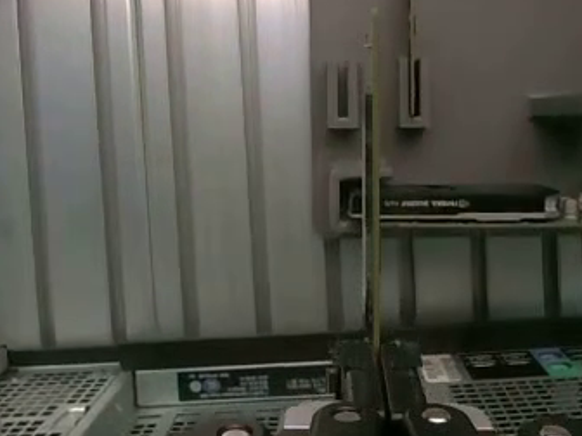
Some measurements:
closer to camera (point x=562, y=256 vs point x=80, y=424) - Point x=80, y=424
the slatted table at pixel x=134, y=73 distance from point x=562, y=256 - 0.254 m
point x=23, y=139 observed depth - 0.376 m
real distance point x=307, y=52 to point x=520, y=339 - 0.191 m
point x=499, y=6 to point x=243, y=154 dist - 0.158 m
